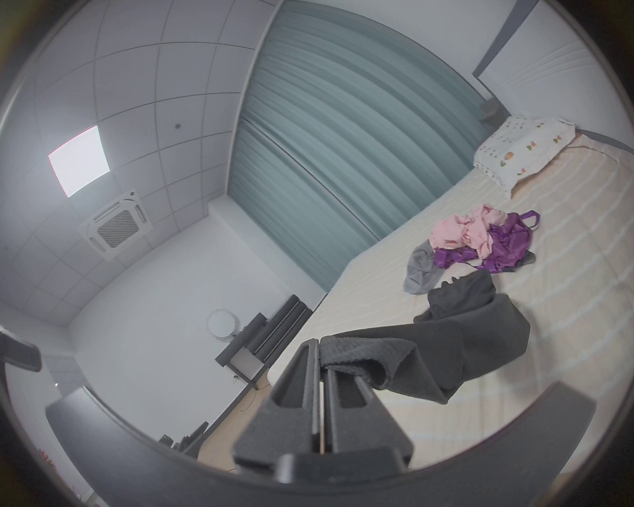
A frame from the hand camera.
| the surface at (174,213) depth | 2331 millimeters |
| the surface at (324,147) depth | 1652 millimeters |
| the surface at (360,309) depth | 853 millimeters |
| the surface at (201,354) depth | 2176 millimeters |
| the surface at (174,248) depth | 2639 millimeters |
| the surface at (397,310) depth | 601 millimeters |
